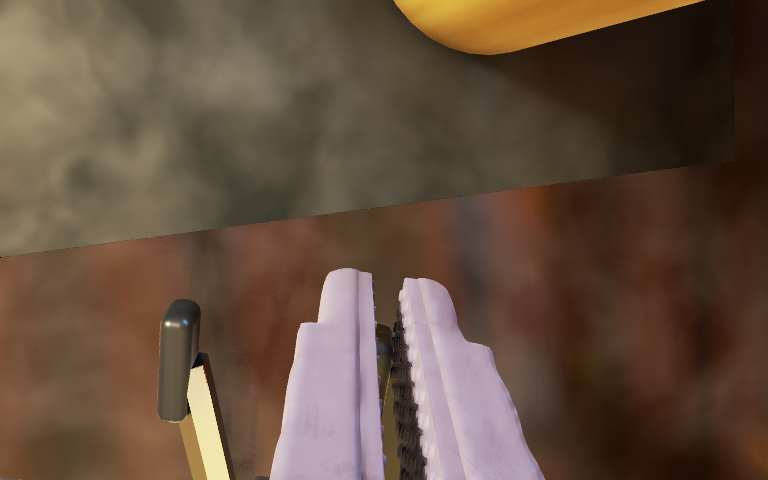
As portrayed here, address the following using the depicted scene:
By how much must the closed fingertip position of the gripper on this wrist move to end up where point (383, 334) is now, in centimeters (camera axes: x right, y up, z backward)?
(0.1, -0.4, 0.2)

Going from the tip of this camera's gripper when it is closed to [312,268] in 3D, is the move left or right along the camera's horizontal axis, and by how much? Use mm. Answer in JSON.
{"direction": "left", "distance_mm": 25}

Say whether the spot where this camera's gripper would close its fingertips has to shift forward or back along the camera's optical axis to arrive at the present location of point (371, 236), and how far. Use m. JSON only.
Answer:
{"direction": "forward", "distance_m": 0.086}

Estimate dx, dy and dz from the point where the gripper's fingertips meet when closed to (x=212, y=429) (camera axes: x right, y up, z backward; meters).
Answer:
(-0.043, -0.029, -0.004)

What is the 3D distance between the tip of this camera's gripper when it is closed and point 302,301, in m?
0.089

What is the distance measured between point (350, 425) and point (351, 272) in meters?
0.070

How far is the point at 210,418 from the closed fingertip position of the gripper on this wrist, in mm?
51

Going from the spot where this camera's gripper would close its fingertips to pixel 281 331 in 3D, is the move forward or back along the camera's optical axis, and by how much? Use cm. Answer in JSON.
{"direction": "forward", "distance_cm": 8.4}

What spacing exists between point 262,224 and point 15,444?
0.374 ft

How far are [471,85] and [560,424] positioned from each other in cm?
14.1

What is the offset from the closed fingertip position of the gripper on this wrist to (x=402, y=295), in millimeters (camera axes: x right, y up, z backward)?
(5, 7, 10)

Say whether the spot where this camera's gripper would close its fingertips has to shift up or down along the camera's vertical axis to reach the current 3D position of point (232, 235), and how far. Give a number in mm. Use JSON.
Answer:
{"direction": "up", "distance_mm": 21}

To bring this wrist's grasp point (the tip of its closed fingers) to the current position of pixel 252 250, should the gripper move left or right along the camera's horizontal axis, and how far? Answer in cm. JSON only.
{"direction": "left", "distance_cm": 4.6}

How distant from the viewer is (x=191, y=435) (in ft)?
0.615

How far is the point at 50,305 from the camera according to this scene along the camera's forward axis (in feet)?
0.820

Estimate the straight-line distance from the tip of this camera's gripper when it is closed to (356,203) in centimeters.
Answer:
9.0

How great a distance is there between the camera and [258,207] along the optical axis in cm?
26.0

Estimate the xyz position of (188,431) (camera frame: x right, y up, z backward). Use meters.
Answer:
(-0.050, -0.049, -0.187)

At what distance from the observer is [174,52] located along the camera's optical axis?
24.6cm

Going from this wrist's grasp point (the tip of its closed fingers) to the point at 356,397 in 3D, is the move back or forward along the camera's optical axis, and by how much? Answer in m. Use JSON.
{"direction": "back", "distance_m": 0.067}
